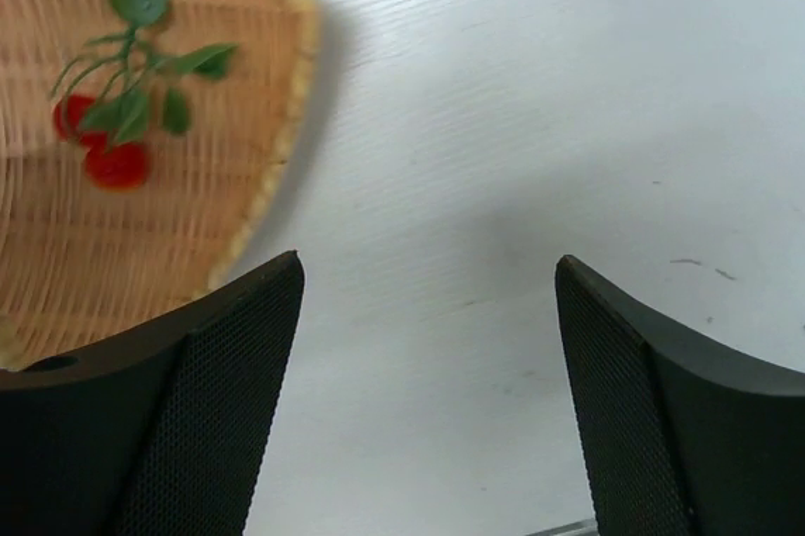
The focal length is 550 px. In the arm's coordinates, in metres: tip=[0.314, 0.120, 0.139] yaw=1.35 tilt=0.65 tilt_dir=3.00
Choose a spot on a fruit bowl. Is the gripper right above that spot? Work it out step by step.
Fruit bowl: pixel (85, 241)
Going straight down, the gripper lands at: (453, 178)
Gap right in the image ~ -0.182 m
Gap up in the image ~ -0.032 m
Image right, in the arm's axes = (cos(yaw), sin(yaw)) = (cos(1.35), sin(1.35)) = (0.219, 0.976)
Image up, in the arm's axes = (-sin(yaw), cos(yaw)) = (-0.976, 0.219)
Move = gap right * image right + gap up * image up = -0.182 * (0.219, 0.976) + (-0.032) * (-0.976, 0.219) = (-0.009, -0.185) m
Target = tip + move = (0.314, 0.120) + (-0.009, -0.185) = (0.305, -0.065) m
Length of the move = sqrt((-0.009)**2 + (-0.185)**2) = 0.185 m
Lined up (within 0.02 m)? 0.185 >= 0.02, so no
